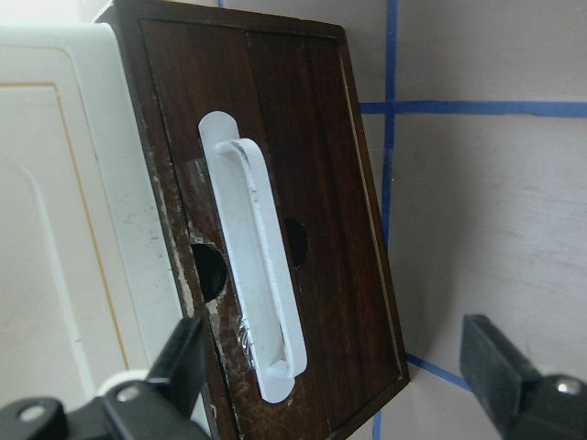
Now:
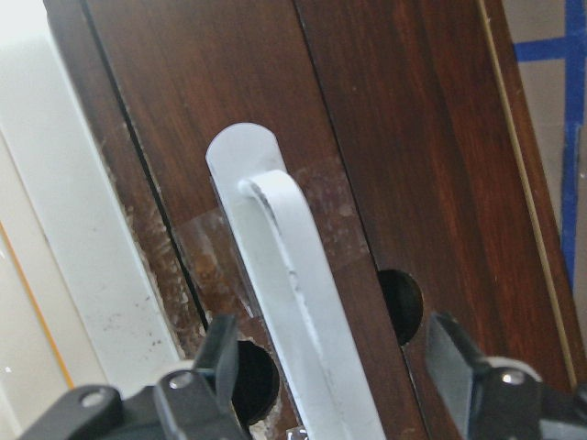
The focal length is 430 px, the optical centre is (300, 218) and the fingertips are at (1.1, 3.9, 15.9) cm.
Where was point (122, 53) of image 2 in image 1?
[157, 56]
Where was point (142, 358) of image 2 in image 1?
[145, 246]
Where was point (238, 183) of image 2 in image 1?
[216, 145]
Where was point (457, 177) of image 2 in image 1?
[329, 171]
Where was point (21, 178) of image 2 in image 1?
[87, 115]
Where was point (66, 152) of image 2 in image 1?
[116, 106]
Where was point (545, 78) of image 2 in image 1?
[374, 123]
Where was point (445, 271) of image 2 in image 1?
[320, 225]
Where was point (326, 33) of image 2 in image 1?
[265, 73]
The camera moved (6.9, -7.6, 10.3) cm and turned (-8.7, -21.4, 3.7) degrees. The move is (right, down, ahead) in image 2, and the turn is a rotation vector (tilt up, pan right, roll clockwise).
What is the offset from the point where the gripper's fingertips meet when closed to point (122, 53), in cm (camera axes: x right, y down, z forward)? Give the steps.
Match in image 1: (157, 56)
Lens distortion: small
Corrected for the turn = (157, 56) rotated by (8.7, 21.4, -3.7) degrees = (307, -7)
Parallax in x = 307 - 122 = 185 px
Pixels from centre = 307 - 300 = 7 px
Depth = (focal length * move right - pixels from centre * move ahead) / parallax = (430 * 6.9 - 7 * 10.3) / 185 = (2967 - 72.1) / 185 = 2894.9 / 185 = 15.6 cm
Right of the camera = (x - centre x) * depth / focal length = (122 - 300) * 15.6 / 430 = -6.5 cm
Down from the camera = (y - centre y) * depth / focal length = (53 - 218) * 15.6 / 430 = -6.0 cm
From the fingertips = (right, down, depth) - fingertips = (-6.5, -6.0, 15.6) - (1.1, 3.9, 15.9) = (-7.6, -9.9, -0.3) cm
Would the fingertips close on that exact spot? no
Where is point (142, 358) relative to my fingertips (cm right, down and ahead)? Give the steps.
Match in image 1: (145, 246)
Lens distortion: small
Corrected for the turn = (145, 246) rotated by (8.7, 21.4, -3.7) degrees = (312, 184)
Parallax in y = 184 - 358 = -174 px
Pixels from centre = 184 - 218 = -34 px
Depth = (focal length * move down - pixels from centre * move ahead) / parallax = (430 * (-7.6) - (-34) * 10.3) / (-174) = (-3268 - (-350.2)) / (-174) = -2917.8 / (-174) = 16.8 cm
Right of the camera = (x - centre x) * depth / focal length = (142 - 300) * 16.8 / 430 = -6.2 cm
Down from the camera = (y - centre y) * depth / focal length = (358 - 218) * 16.8 / 430 = 5.5 cm
From the fingertips = (right, down, depth) - fingertips = (-6.2, 5.5, 16.8) - (1.1, 3.9, 15.9) = (-7.3, 1.6, 0.9) cm
Would the fingertips close on that exact spot? no
